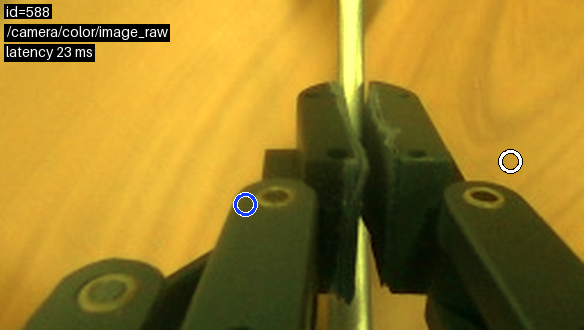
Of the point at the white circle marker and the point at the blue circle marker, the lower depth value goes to the point at the blue circle marker.
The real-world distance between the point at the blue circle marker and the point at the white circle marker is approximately 0.08 m.
